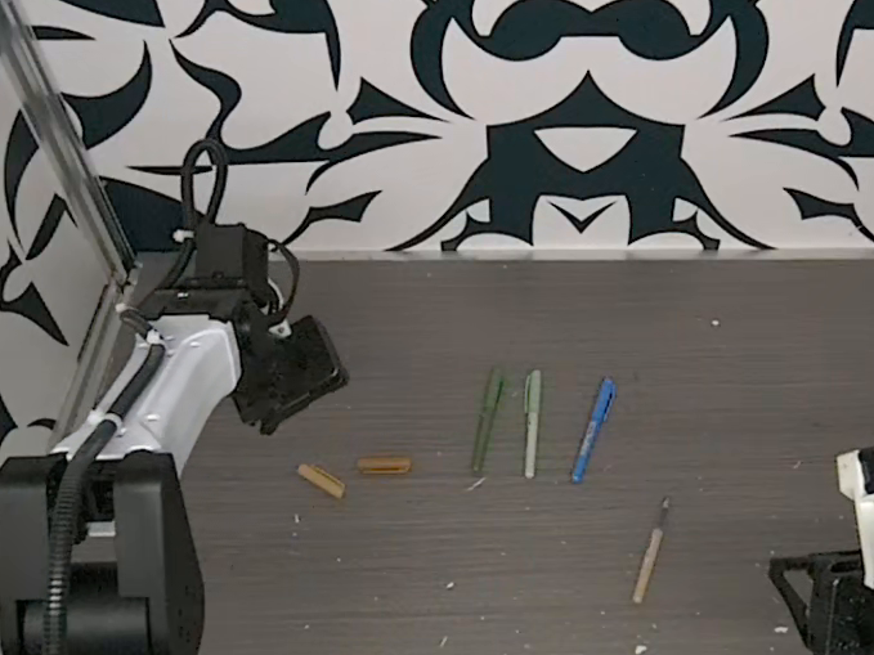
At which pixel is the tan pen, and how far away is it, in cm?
(654, 542), 97.8 cm
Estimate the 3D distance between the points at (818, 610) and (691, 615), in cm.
30.1
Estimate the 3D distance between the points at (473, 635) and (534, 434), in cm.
23.5
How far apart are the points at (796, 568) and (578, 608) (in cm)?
30.7
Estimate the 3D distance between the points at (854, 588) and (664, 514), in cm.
38.1
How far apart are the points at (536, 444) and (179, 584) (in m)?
0.54
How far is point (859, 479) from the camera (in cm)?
65.1
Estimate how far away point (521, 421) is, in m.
1.08
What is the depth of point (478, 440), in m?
1.06
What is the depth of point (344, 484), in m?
1.03
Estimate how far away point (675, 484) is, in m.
1.03
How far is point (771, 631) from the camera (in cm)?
92.7
